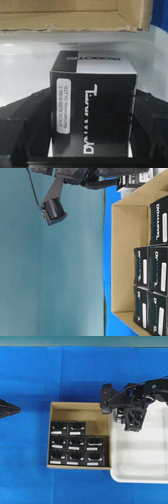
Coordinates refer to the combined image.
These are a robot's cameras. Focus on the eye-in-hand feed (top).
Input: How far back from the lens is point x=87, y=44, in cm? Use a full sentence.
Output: The camera is separated from point x=87, y=44 by 17.4cm.
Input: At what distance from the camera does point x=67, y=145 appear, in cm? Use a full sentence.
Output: Point x=67, y=145 appears at a camera distance of 13.4cm.
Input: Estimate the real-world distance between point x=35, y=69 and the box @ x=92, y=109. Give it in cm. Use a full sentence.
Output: The segment joining point x=35, y=69 and the box @ x=92, y=109 has a length of 7.7cm.
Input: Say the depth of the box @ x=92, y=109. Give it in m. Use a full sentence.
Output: The box @ x=92, y=109 is at a depth of 0.125m.
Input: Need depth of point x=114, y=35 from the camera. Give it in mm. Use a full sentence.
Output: In camera coordinates, point x=114, y=35 has a depth of 137mm.
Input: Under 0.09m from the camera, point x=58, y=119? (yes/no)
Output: No
